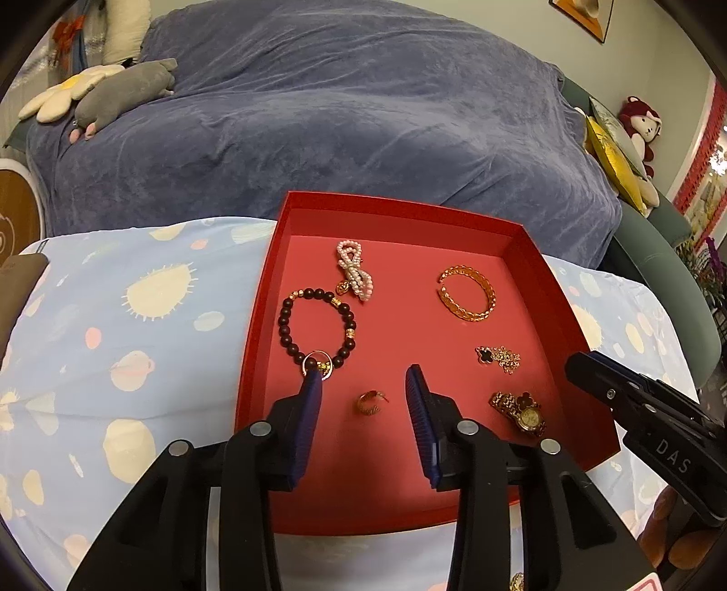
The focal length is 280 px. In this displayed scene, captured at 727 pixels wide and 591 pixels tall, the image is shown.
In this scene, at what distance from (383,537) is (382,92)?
1.040 metres

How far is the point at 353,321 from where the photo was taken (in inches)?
8.02

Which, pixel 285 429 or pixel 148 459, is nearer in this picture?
pixel 285 429

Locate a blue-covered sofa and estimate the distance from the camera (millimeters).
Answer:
(341, 113), 569 millimeters

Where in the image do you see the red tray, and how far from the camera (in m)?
[409,217], 0.252 m

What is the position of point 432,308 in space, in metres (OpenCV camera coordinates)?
(0.057, 0.002, 0.233)

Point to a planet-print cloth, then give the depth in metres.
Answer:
(136, 318), 0.172 metres

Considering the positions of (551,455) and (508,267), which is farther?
(508,267)

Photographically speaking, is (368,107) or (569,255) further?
(569,255)

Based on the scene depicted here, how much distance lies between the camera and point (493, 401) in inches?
7.17

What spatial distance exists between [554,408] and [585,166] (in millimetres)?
1168

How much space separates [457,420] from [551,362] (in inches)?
7.36

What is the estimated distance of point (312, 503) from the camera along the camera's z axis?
129 mm

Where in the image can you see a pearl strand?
(355, 270)

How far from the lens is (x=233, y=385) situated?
0.162 metres

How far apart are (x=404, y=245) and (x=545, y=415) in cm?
20.4

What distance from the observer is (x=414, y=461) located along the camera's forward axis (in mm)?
154

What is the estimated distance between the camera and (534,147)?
0.734 m

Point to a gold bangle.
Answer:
[468,292]

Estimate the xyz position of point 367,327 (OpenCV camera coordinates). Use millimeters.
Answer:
(2, 16, 211)

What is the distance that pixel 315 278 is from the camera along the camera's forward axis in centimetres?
23.1

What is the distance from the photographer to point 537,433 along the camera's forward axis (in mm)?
162

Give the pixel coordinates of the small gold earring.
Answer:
(371,403)
